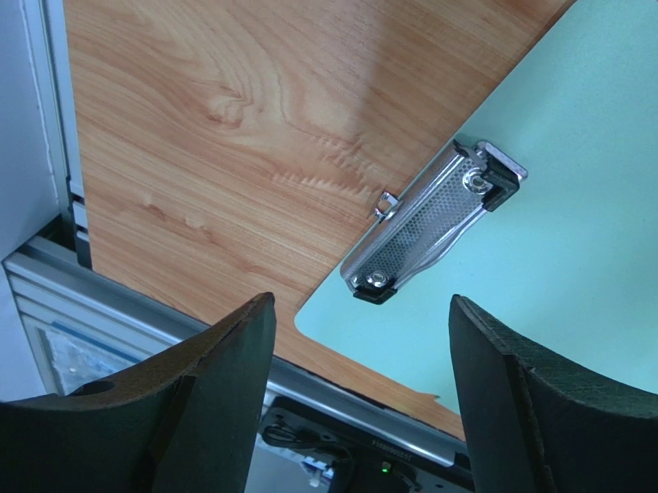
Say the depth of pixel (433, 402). 28.5 cm
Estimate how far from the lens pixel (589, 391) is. 7.1 cm
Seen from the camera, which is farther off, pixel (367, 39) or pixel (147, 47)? pixel (147, 47)
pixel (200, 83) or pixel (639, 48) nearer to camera pixel (639, 48)
